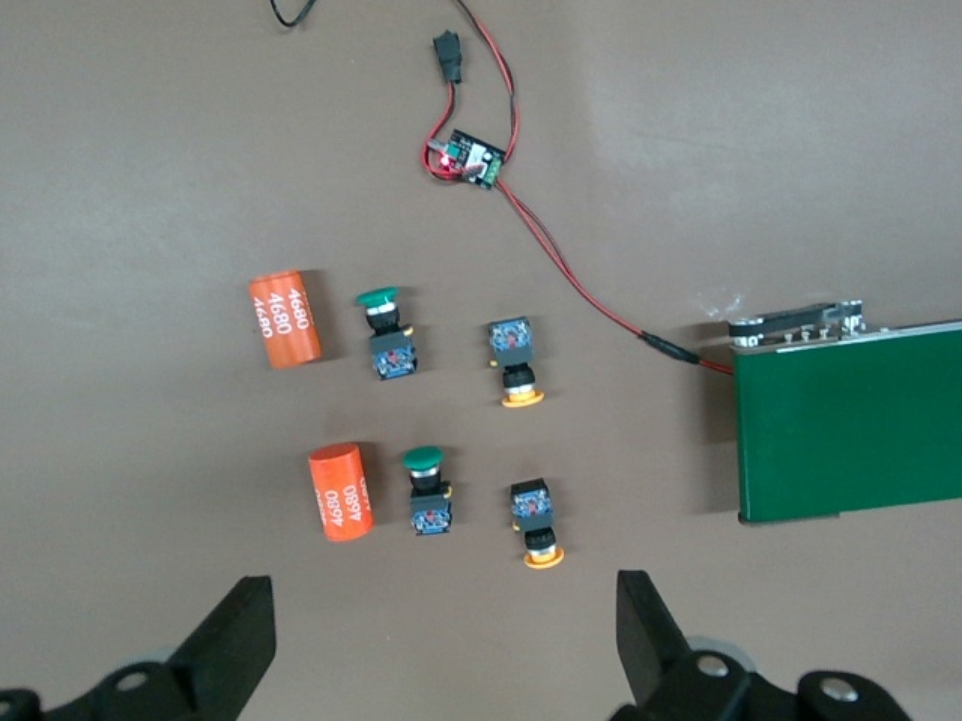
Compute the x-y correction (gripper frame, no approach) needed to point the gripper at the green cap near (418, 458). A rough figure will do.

left 5 centimeters / down 6 centimeters

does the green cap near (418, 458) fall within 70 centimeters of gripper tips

yes

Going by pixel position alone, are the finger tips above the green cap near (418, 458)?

no

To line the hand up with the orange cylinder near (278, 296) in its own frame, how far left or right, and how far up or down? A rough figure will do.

left 17 centimeters / up 9 centimeters

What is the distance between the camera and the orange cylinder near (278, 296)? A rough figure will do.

50 centimeters

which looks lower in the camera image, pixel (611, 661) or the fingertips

pixel (611, 661)

